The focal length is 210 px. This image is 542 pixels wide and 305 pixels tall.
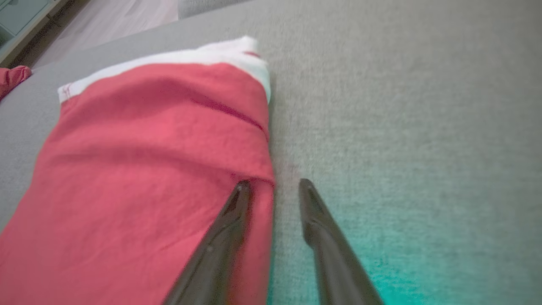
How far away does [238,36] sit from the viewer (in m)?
0.200

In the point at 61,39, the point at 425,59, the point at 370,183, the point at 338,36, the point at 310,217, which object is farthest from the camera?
the point at 61,39

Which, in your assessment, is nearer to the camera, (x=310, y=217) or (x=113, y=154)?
(x=310, y=217)

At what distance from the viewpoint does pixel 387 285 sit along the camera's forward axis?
0.087 m

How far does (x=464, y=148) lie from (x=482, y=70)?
0.060m

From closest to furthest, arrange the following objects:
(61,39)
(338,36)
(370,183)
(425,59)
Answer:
(370,183)
(425,59)
(338,36)
(61,39)

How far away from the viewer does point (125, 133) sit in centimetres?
11.0

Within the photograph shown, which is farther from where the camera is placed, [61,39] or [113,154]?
[61,39]

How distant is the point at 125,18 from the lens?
4.718 ft

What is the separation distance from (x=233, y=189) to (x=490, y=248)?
11.7 cm

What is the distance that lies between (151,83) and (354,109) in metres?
0.117

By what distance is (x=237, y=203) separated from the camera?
3.68 inches

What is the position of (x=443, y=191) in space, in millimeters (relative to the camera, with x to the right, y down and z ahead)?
(81, 10, 97)

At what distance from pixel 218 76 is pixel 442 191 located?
5.02 inches

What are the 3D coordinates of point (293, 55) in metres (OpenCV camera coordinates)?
(0.018, -0.090, 0.164)

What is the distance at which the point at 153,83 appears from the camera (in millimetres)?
111

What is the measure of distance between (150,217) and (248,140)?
0.199 ft

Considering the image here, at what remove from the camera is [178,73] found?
0.366 ft

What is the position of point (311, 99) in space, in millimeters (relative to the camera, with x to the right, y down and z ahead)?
(27, -46, 138)

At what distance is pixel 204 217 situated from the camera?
3.90 inches

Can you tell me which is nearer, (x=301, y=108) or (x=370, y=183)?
(x=370, y=183)

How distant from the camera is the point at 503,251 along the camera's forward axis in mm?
82

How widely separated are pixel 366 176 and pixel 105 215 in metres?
0.132
